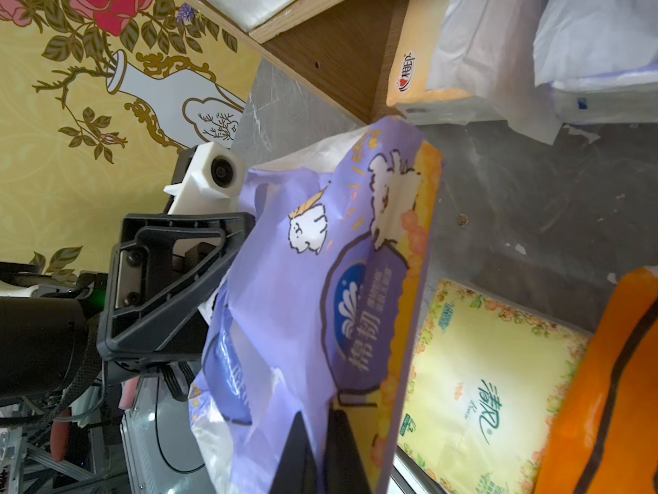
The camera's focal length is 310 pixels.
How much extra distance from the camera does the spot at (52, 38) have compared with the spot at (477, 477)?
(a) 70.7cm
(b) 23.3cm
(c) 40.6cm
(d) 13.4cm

b

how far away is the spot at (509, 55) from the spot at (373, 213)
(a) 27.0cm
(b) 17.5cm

b

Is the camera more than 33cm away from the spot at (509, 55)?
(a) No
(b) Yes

a

